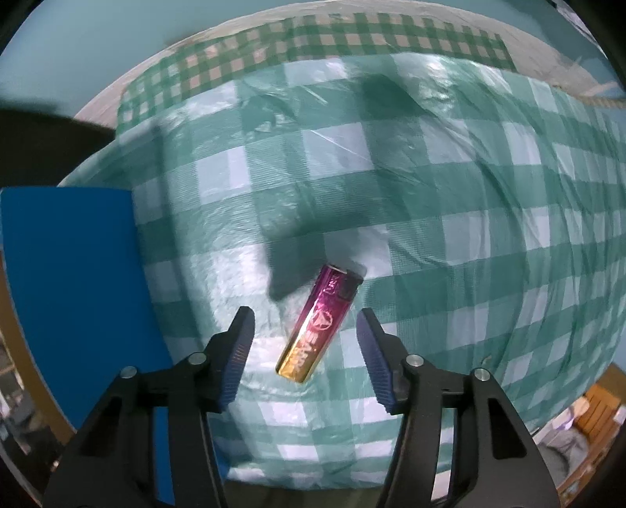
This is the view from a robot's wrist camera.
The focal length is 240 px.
With the camera at the origin and axes x right, y down, z forward, what are the coordinates of the pink-to-gold lighter in centimetres?
(0.9, 4.0, 12.9)
